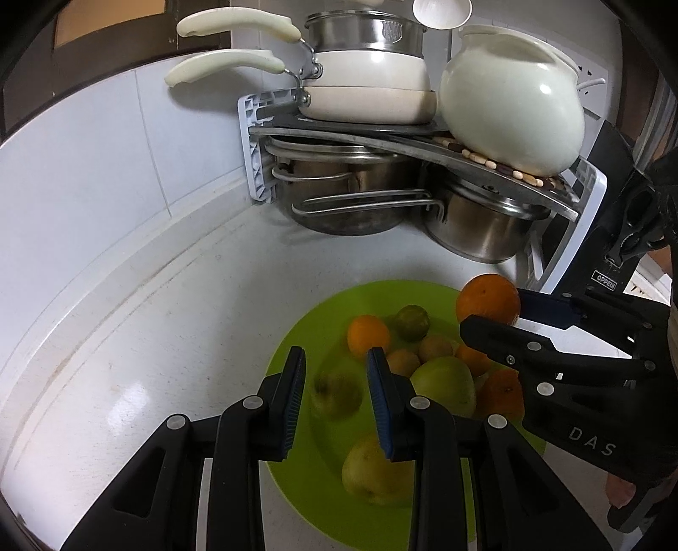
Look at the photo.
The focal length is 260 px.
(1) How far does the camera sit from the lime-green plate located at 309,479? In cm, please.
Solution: 12.4 cm.
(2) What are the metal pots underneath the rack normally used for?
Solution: Cooking food on a stove
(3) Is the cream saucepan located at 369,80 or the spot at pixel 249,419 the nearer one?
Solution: The spot at pixel 249,419.
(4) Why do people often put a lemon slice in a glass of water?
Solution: To add flavour
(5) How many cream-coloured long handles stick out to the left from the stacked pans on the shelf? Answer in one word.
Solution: Two
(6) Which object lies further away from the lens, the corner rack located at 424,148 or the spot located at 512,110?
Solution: The corner rack.
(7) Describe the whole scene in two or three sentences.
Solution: Black gripper jaws reach over a bright green plate of assorted fruit on a white kitchen counter, and one more gripper on the right is holding an orange fruit. Behind the plate, a rack in the corner holds light-coloured pans and a rounded pale pot, with metal pots stored underneath. The walls around the counter are pale.
